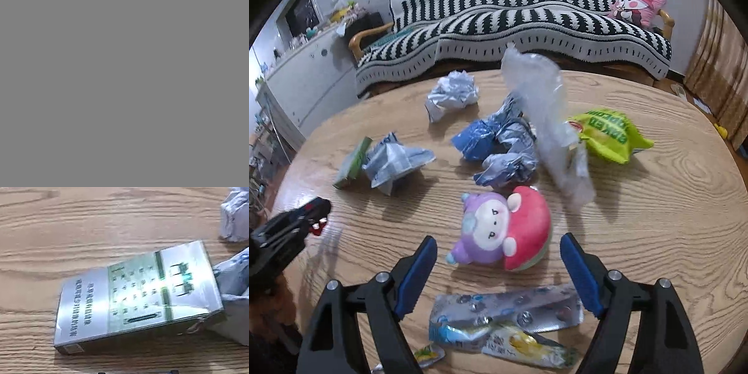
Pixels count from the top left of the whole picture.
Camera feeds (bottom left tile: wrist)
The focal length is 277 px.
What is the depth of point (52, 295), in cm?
20.0
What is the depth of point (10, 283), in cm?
20.6
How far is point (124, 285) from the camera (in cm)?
17.1
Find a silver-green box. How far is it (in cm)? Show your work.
Position in the image: (138, 294)
Endpoints: (55, 318), (215, 281)
Apparent span = sqrt((215 - 55)**2 + (318 - 281)**2) = 164 px
Actual span ~ 10.1 cm
Distance = focal length * actual span / apparent span = 277 * 10.1 / 164 = 17.1 cm
